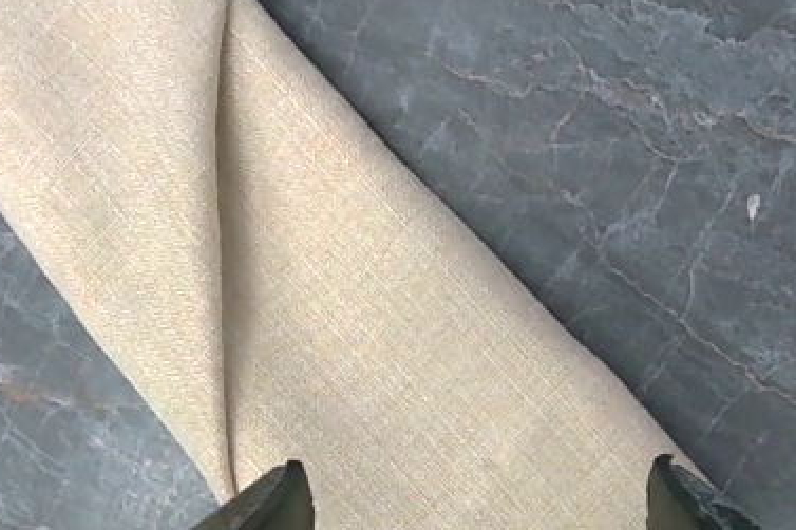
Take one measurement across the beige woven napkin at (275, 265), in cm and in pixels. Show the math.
Physical span ≈ 8.3 cm
Opposite edges: (133, 382), (400, 165)
Span in the image = √((400 - 133)² + (382 - 165)²) = 344 px
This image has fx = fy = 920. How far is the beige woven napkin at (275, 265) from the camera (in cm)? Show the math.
Depth = focal length × physical span / span in the image = 920 × 8.3 / 344 = 22.2 cm
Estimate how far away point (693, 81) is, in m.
0.23
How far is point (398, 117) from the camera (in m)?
0.24
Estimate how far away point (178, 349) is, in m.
0.21
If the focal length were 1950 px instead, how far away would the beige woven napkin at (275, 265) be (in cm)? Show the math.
Depth = focal length × physical span / span in the image = 1950 × 8.3 / 344 = 47.0 cm
